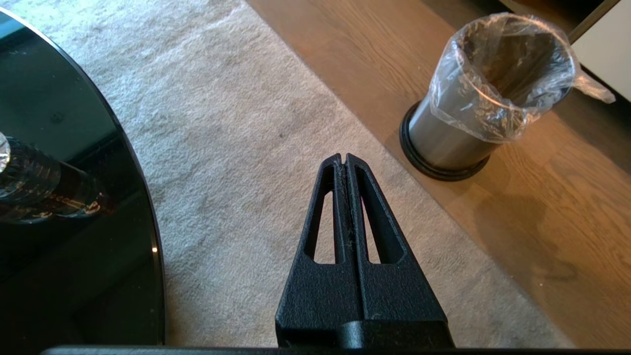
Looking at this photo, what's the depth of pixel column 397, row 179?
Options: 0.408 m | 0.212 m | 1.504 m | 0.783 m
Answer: 0.783 m
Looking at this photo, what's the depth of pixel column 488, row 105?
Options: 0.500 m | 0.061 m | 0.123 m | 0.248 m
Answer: 0.500 m
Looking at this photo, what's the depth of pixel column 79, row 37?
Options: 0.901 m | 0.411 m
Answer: 0.901 m
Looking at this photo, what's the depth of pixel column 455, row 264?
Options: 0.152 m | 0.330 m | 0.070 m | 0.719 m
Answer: 0.719 m
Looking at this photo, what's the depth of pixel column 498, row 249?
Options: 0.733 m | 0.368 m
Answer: 0.733 m
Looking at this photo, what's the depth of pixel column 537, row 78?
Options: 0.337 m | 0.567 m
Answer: 0.567 m
